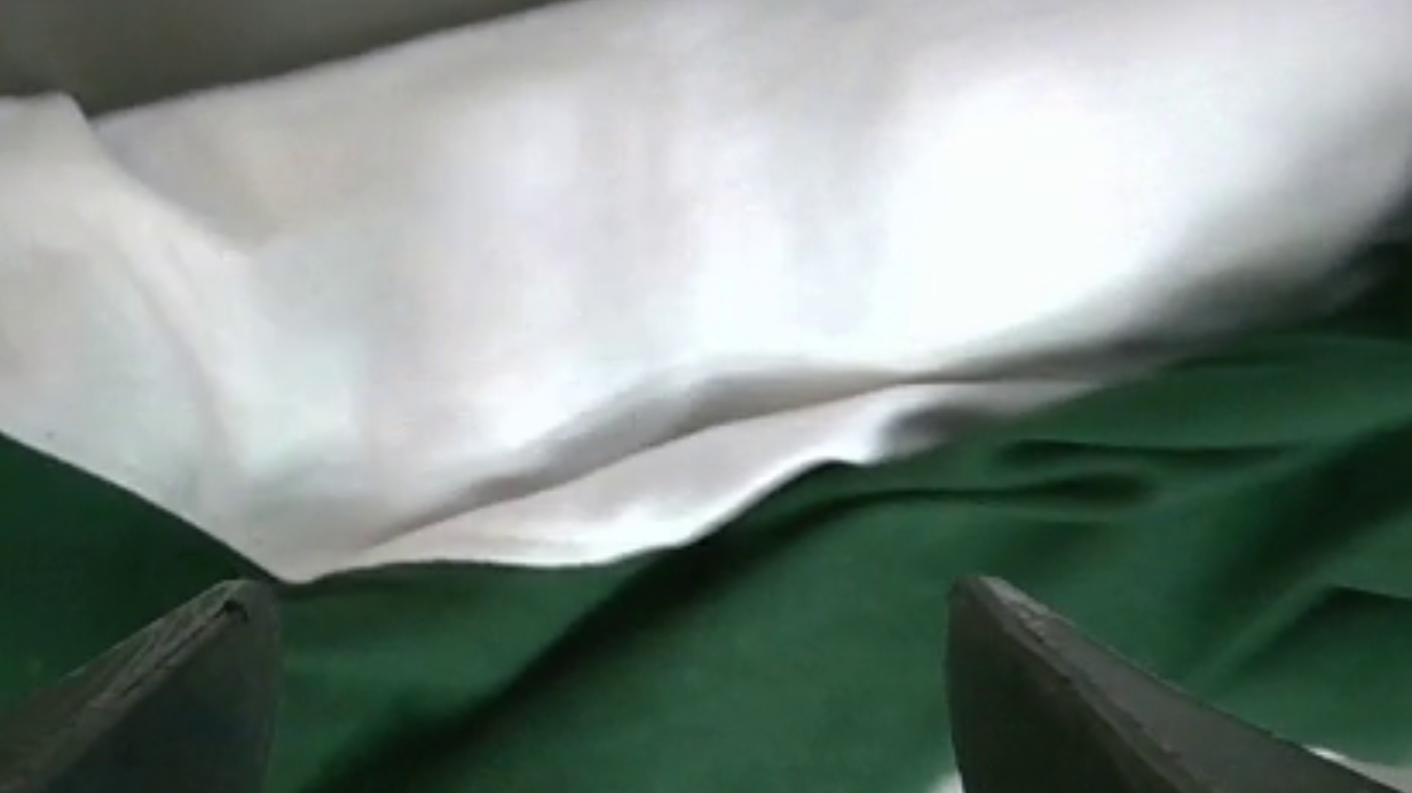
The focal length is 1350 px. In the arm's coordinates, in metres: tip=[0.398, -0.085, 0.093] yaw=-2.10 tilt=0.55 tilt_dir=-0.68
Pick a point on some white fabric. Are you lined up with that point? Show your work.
White fabric: pixel (523, 293)
Spot straight below the gripper: (583, 491)
Offset right in the picture ≈ -0.008 m
Offset up in the picture ≈ 0.027 m
Picture right, in the arm's axes = (cos(yaw), sin(yaw)) = (cos(-2.10), sin(-2.10)) = (-0.505, -0.863)
Picture up, in the arm's axes = (-sin(yaw), cos(yaw)) = (0.863, -0.505)
Move = offset right × picture right + offset up × picture up = -0.008 × (-0.505, -0.863) + 0.027 × (0.863, -0.505) = (0.027, -0.007) m
Target = tip + move = (0.398, -0.085) + (0.027, -0.007) = (0.425, -0.092) m
Length of the move = √(0.027² + (-0.007)²) = 0.028 m
Lined up (within 0.02 m)? 0.028 ≥ 0.02, so no
